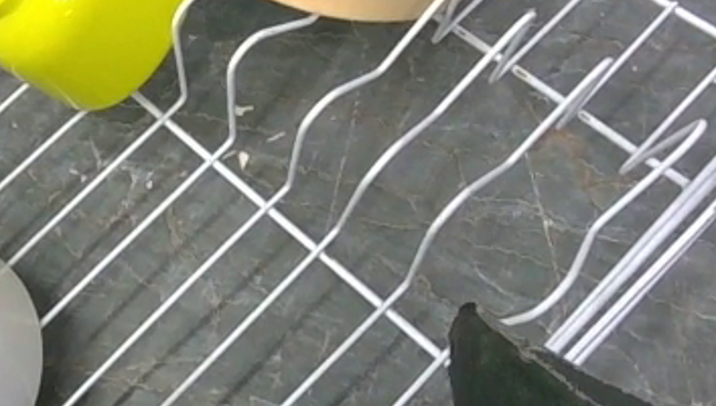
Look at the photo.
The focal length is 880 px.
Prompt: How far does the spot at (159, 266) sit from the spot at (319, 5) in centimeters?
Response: 12.7 centimeters

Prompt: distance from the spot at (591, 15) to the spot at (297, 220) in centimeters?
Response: 15.5 centimeters

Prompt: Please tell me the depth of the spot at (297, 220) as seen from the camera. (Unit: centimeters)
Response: 36.6 centimeters

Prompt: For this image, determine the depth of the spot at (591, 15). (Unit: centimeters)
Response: 39.8 centimeters

